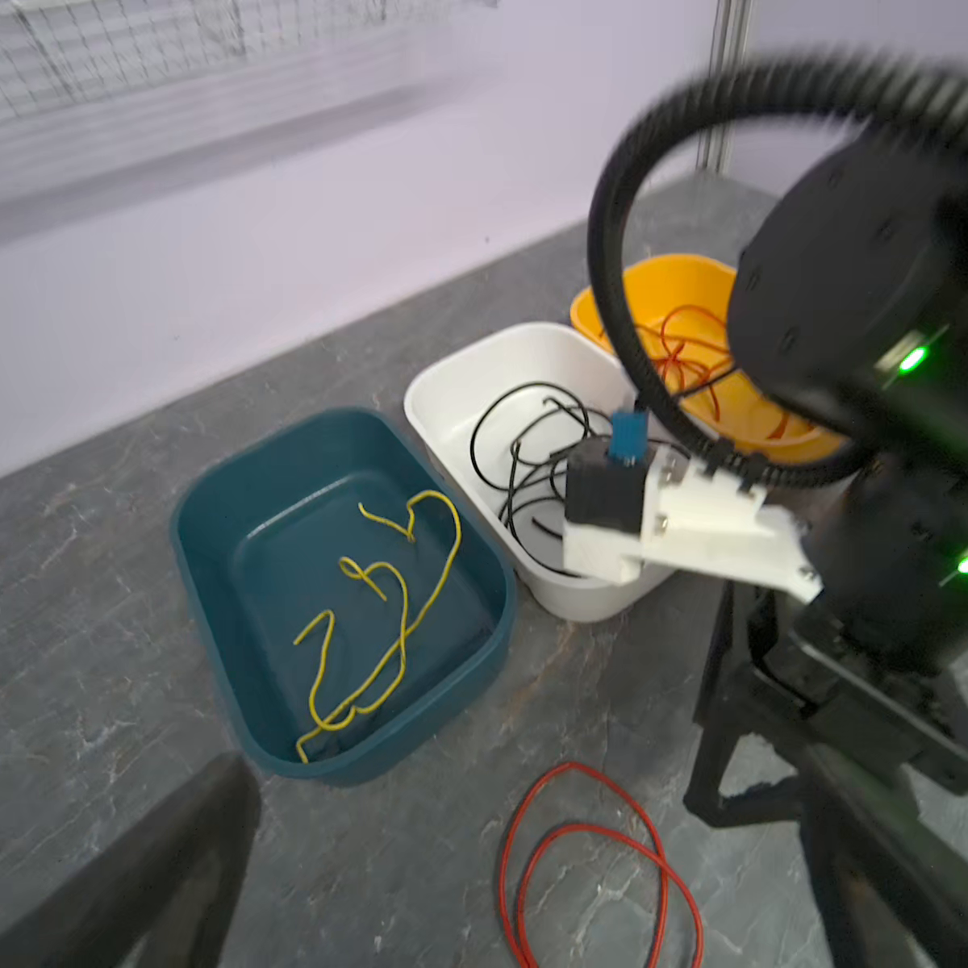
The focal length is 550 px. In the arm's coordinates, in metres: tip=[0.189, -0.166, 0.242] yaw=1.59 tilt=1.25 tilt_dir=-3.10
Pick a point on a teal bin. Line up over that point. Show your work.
Teal bin: pixel (264, 529)
Where the gripper would land: (548, 962)
Gap right in the image ≈ -0.211 m
Gap up in the image ≈ 0.253 m
Image right, in the arm's axes = (cos(yaw), sin(yaw)) = (cos(1.59), sin(1.59)) = (-0.019, 1.000)
Image up, in the arm's axes = (-sin(yaw), cos(yaw)) = (-1.000, -0.019)
Move = gap right × image right + gap up × image up = -0.211 × (-0.019, 1.000) + 0.253 × (-1.000, -0.019) = (-0.249, -0.216) m
Goal = tip + move = (0.189, -0.166) + (-0.249, -0.216) = (-0.060, -0.382) m
Distance to move = √((-0.249)² + (-0.216)²) = 0.330 m
Lined up already (within 0.02 m)? 0.330 ≥ 0.02, so no
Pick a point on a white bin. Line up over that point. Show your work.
White bin: pixel (538, 351)
Where the gripper would land: (548, 962)
Gap right in the image ≈ 0.017 m
Gap up in the image ≈ 0.392 m
Image right, in the arm's axes = (cos(yaw), sin(yaw)) = (cos(1.59), sin(1.59)) = (-0.019, 1.000)
Image up, in the arm's axes = (-sin(yaw), cos(yaw)) = (-1.000, -0.019)
Move = gap right × image right + gap up × image up = 0.017 × (-0.019, 1.000) + 0.392 × (-1.000, -0.019) = (-0.392, 0.010) m
Goal = tip + move = (0.189, -0.166) + (-0.392, 0.010) = (-0.203, -0.156) m
Distance to move = √((-0.392)² + 0.010²) = 0.392 m
Lined up already (within 0.02 m)? 0.392 ≥ 0.02, so no
